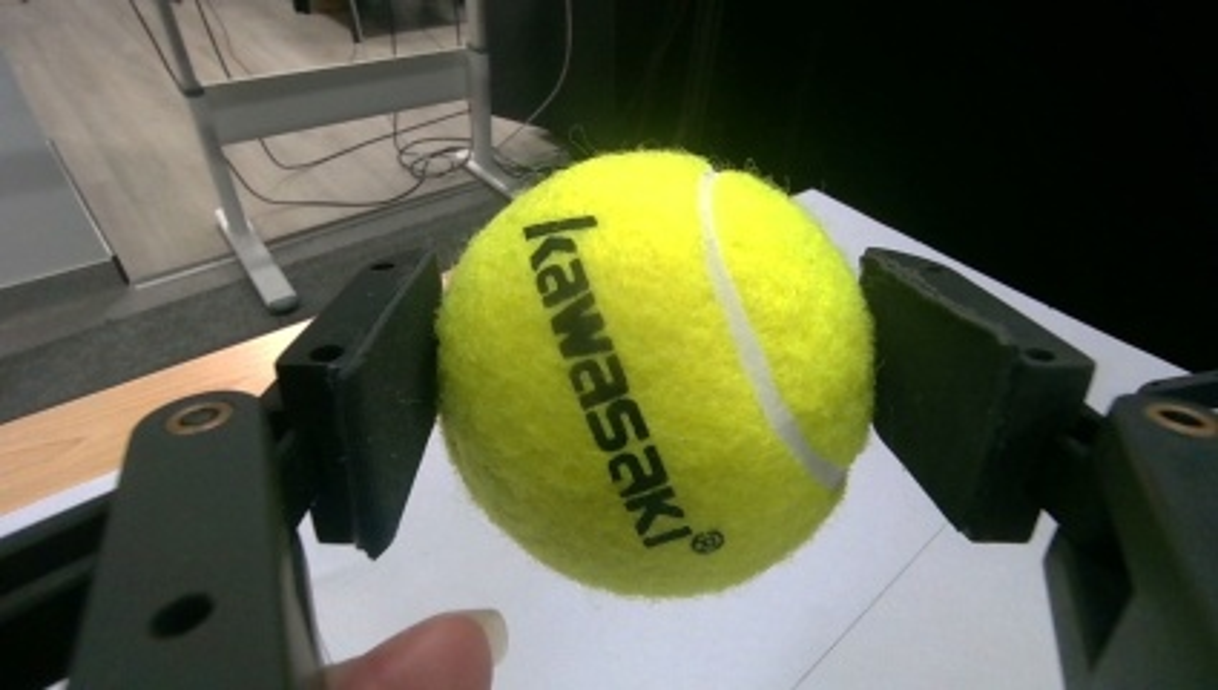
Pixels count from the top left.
**Question:** Do you know how wide the tennis ball is?
**Answer:** 6.6 centimetres.

**Question:** What depth does the camera see the tennis ball at?
**Answer:** 8.2 centimetres.

